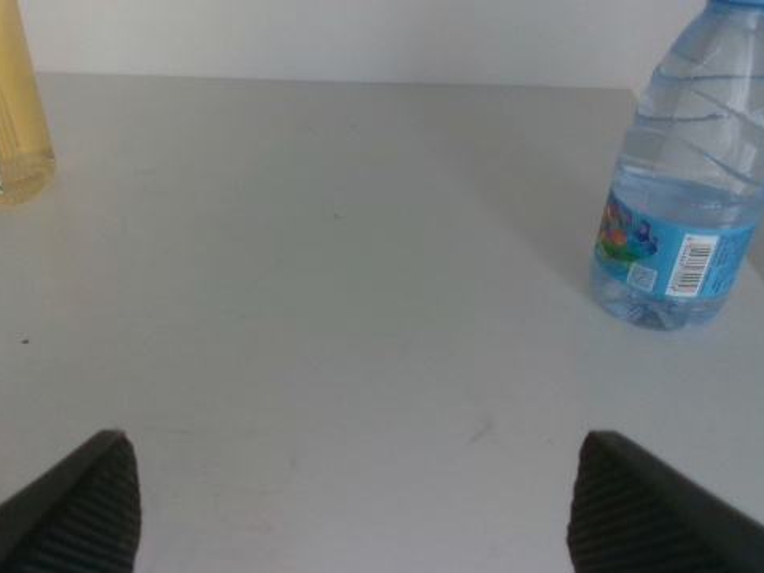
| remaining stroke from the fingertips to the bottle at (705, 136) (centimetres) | 19.7 |
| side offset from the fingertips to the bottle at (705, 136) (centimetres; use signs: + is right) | 14.9 |
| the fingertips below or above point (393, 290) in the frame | below |
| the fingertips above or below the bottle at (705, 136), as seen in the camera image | below |
